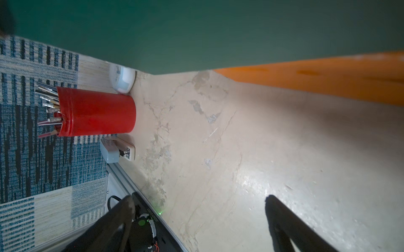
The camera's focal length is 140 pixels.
Measured across, the red pencil cup at pixel <96, 113> comes to 9.9 centimetres.
